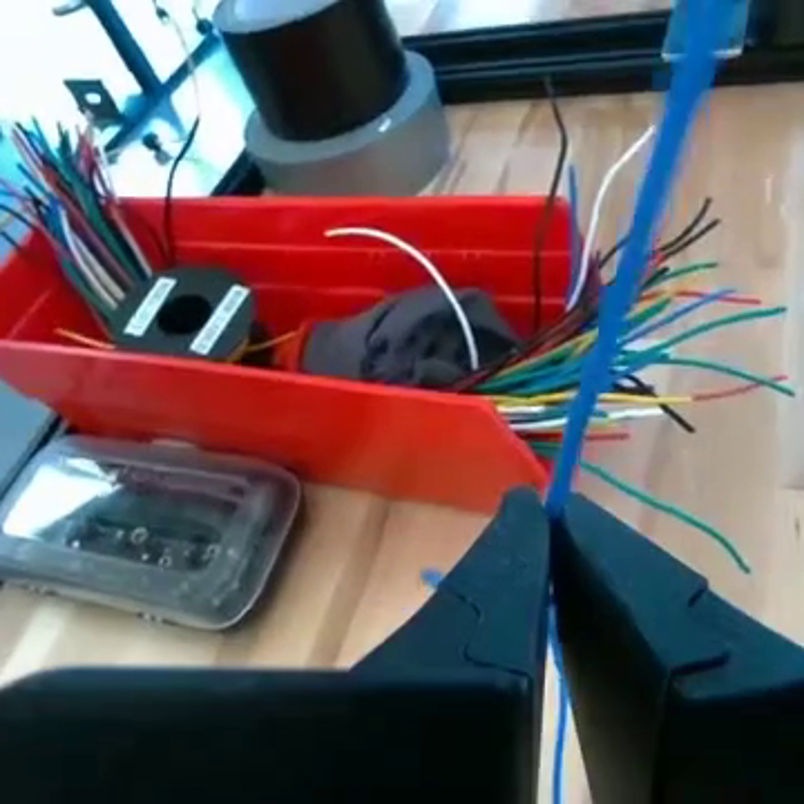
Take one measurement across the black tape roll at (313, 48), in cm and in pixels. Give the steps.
True span ≈ 9.9 cm
Opposite edges: (240, 70), (405, 70)
Apparent span = 405 − 240 = 165 px
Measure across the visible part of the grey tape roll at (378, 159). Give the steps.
True span ≈ 12.2 cm
Opposite edges: (265, 182), (441, 109)
Apparent span = √((441 − 265)² + (182 − 109)²) = 191 px
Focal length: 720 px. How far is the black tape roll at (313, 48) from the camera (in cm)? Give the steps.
Depth = focal length × true span ÷ apparent span = 720 × 9.9 ÷ 165 = 43.2 cm
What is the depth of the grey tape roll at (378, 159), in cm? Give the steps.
Depth = focal length × true span ÷ apparent span = 720 × 12.2 ÷ 191 = 46.0 cm
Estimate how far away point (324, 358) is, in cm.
32.0
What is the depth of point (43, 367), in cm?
31.5
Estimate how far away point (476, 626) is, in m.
0.065
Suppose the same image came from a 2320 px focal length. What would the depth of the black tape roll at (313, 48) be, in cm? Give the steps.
Depth = focal length × true span ÷ apparent span = 2320 × 9.9 ÷ 165 = 139.2 cm
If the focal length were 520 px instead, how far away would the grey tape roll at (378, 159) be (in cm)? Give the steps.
Depth = focal length × true span ÷ apparent span = 520 × 12.2 ÷ 191 = 33.2 cm
